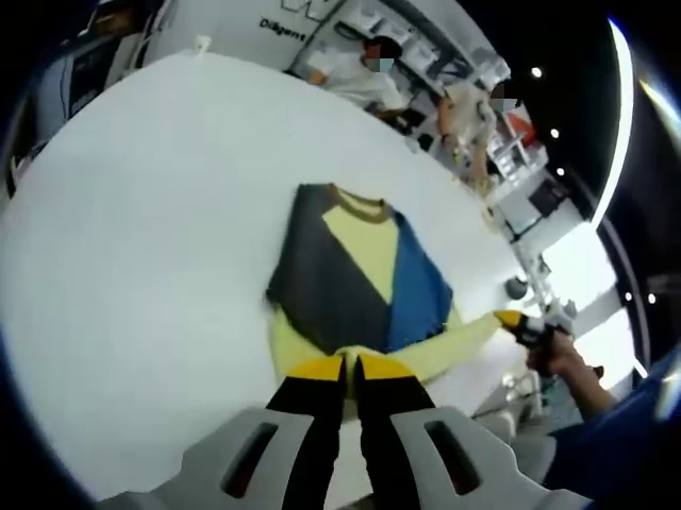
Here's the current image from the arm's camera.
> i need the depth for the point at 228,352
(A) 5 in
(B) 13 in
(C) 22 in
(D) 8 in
(A) 5 in
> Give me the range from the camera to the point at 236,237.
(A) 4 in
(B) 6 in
(B) 6 in
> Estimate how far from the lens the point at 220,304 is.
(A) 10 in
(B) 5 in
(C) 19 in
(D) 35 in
(B) 5 in
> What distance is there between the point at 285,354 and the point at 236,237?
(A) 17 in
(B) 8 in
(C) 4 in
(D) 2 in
(C) 4 in
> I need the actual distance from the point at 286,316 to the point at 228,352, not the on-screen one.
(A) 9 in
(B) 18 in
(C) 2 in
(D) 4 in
(C) 2 in
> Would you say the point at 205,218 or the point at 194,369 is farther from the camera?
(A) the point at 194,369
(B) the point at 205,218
(B) the point at 205,218
